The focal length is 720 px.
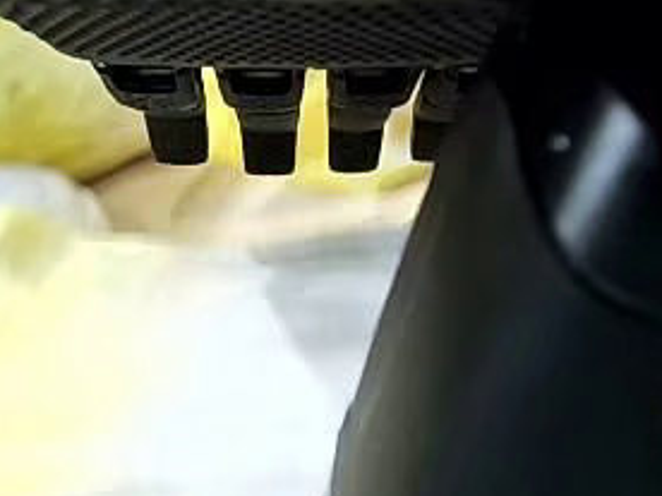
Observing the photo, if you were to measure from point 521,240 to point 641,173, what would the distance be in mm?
10

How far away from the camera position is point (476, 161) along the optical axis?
0.063 metres

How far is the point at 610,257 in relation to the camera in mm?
54

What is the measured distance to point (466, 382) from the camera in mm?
66

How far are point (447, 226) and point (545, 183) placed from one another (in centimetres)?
1.2

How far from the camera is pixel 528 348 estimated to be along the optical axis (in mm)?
61

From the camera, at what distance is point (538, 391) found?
0.062 metres

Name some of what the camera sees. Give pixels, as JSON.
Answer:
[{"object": "cabbage", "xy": [27, 463]}]

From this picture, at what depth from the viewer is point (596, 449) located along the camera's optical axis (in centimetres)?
6.2

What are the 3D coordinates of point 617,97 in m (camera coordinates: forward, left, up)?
(0.052, -0.020, 0.011)

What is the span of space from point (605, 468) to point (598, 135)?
0.092 feet

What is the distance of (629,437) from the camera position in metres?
0.060

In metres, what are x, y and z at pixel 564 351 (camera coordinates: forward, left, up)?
(0.059, -0.019, -0.008)

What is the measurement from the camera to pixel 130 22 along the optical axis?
0.264 ft

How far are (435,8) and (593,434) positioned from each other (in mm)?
41
